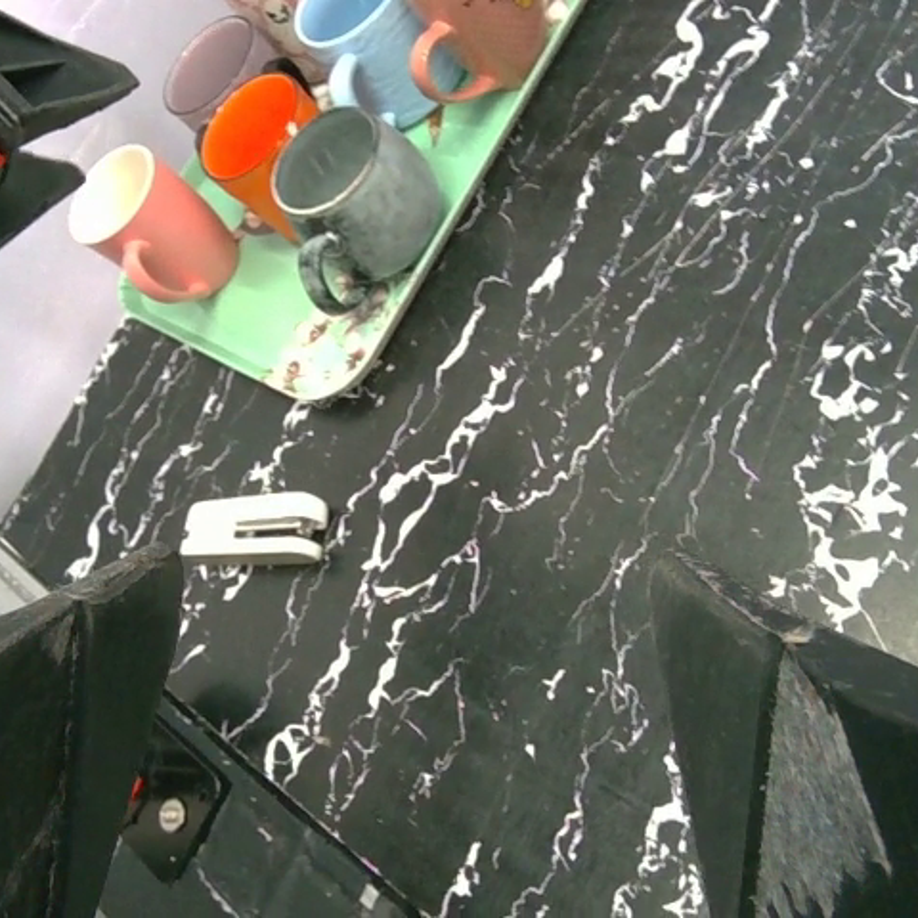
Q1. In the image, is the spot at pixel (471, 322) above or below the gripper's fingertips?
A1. In the image, the spot at pixel (471, 322) is above the gripper's fingertips.

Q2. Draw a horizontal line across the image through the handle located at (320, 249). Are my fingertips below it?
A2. Yes.

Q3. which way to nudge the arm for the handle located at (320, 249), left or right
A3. Left, I think.

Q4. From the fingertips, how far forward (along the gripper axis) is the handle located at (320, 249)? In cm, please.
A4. Roughly 33.9 cm ahead of the tips.

